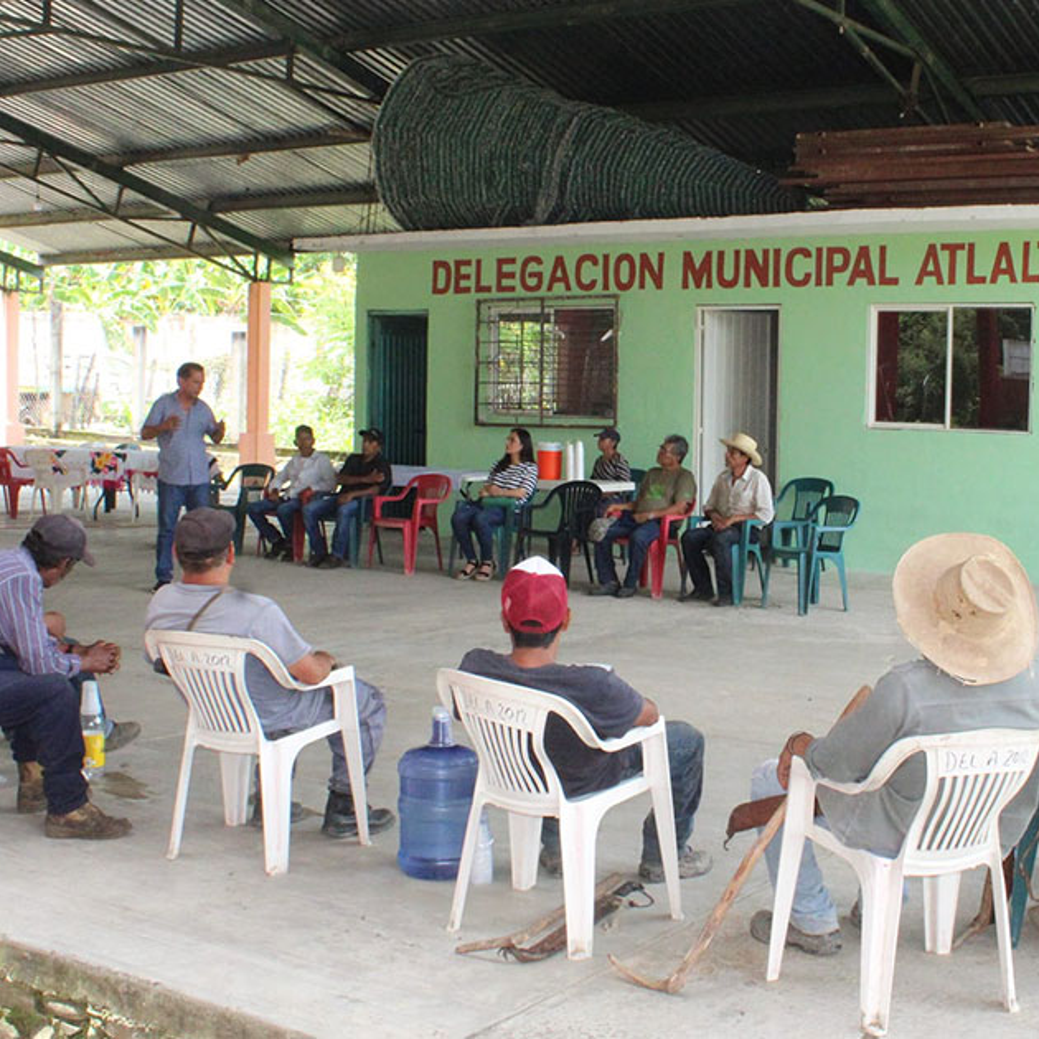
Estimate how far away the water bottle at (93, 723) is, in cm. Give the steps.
Endpoints: (91, 679), (96, 778)
Actual size ≈ 34.2 cm
Size in pixels = √((96 − 91)² + (778 − 679)²) = 99 px
Focal length ≈ 1620 px
Depth = focal length × actual size / size in pixels = 1620 × 34.2 / 99 = 559.6 cm
